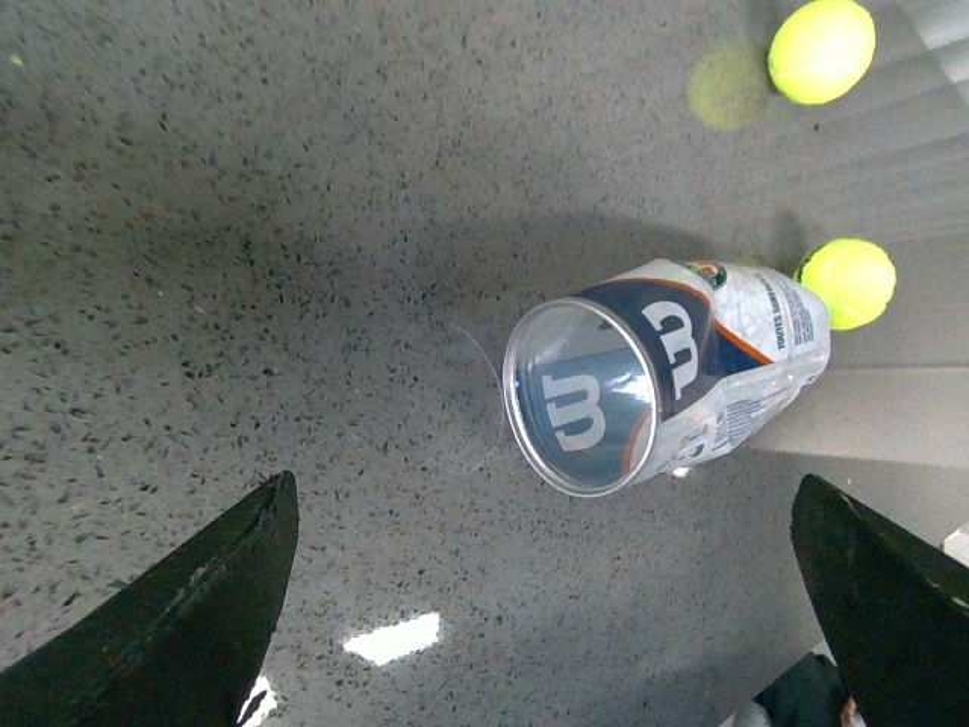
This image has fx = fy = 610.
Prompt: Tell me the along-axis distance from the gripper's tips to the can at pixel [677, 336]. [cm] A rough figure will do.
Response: roughly 13 cm

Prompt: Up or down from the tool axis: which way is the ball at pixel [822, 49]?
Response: up

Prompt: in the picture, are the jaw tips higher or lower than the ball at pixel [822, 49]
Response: lower

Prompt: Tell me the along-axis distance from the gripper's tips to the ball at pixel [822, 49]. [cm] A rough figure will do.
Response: roughly 38 cm

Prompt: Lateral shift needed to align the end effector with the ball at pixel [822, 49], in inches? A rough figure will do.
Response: 9 in right

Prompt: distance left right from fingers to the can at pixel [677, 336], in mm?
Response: 64 mm right

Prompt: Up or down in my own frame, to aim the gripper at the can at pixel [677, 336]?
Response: down

